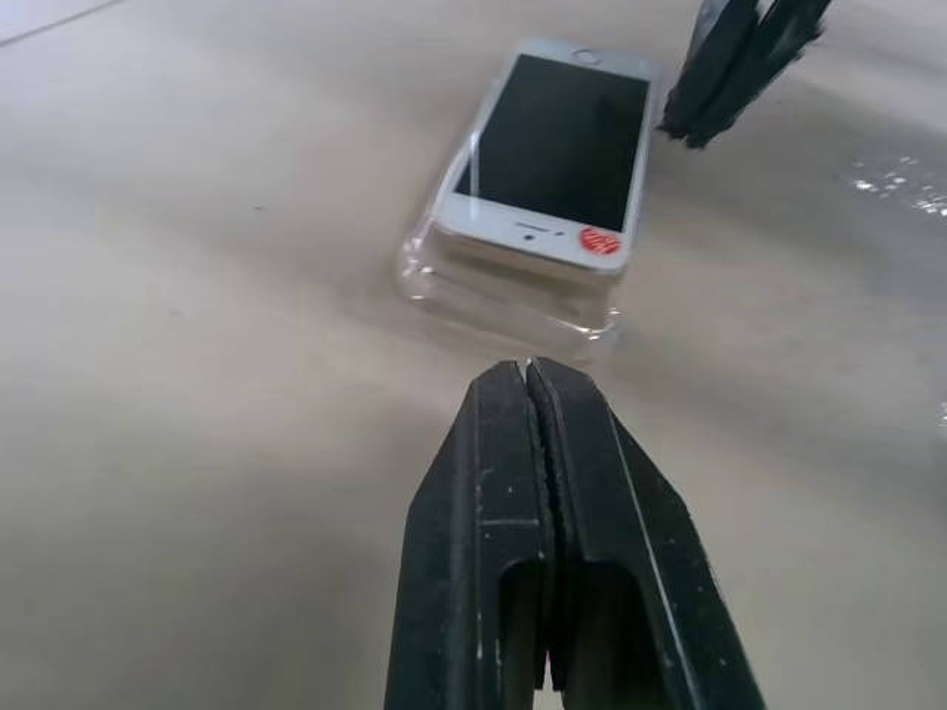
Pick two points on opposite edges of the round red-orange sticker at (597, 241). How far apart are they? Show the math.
Actual span ≈ 1.0 cm
Edge pixels: (580, 236), (618, 249)
Apparent span = √((618 − 580)² + (249 − 236)²) = 40 px
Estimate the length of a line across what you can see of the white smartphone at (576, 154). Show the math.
Actual span ≈ 5.1 cm
Edge pixels: (474, 130), (644, 171)
Apparent span = √((644 − 474)² + (171 − 130)²) = 175 px
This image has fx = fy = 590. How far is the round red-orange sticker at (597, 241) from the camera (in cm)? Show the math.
Depth = focal length × actual span / apparent span = 590 × 1.0 / 40 = 14.8 cm
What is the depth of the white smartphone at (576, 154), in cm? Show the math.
Depth = focal length × actual span / apparent span = 590 × 5.1 / 175 = 17.2 cm
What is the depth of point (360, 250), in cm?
15.5
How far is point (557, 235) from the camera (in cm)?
14.8
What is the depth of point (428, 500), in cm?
6.5
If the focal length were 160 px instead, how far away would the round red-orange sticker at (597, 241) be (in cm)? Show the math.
Depth = focal length × actual span / apparent span = 160 × 1.0 / 40 = 4.0 cm
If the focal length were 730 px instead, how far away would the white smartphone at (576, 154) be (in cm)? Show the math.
Depth = focal length × actual span / apparent span = 730 × 5.1 / 175 = 21.3 cm
